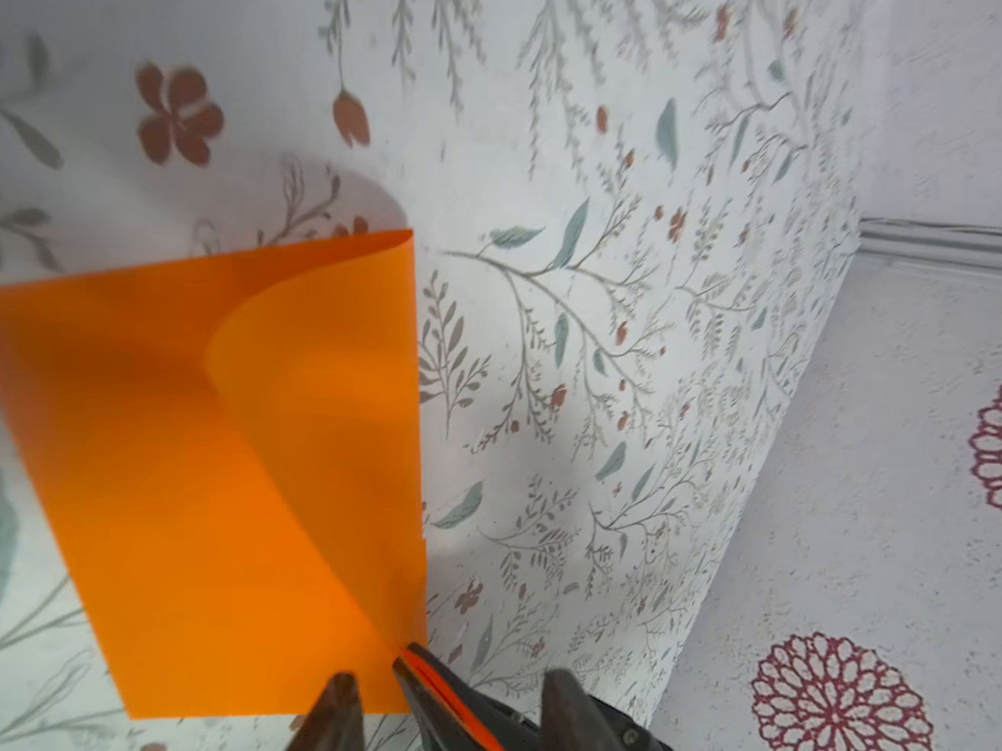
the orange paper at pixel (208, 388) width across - 100 millimetres
